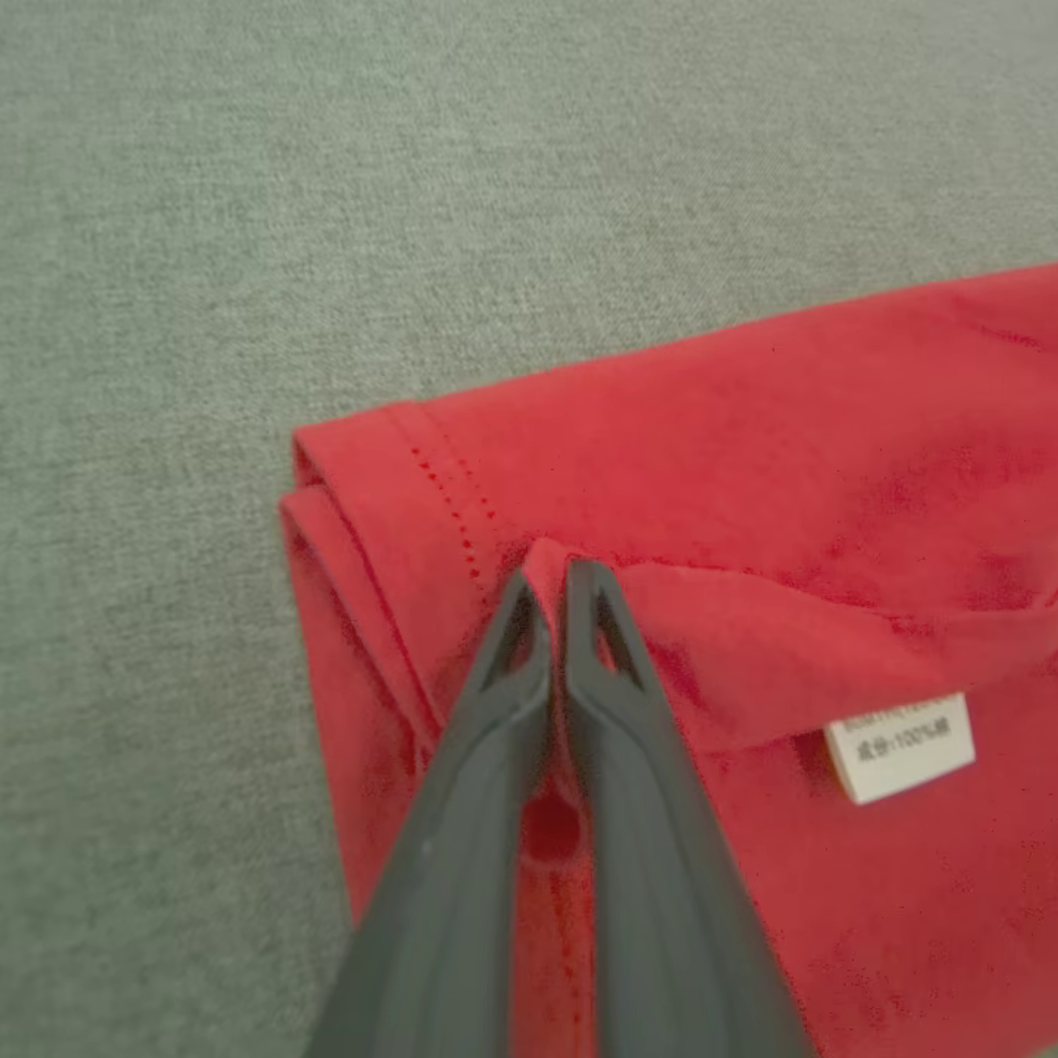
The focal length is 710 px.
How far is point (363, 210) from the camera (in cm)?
13.2
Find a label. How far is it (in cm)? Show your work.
Location: (900, 745)
Edges: (893, 709), (911, 788)
Size in pixels = √((911 - 893)² + (788 - 709)²) = 81 px
Physical size ≈ 1.2 cm
Distance = focal length × physical size / size in pixels = 710 × 1.2 / 81 = 10.5 cm
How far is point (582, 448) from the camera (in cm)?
11.5
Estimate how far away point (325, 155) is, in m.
0.136
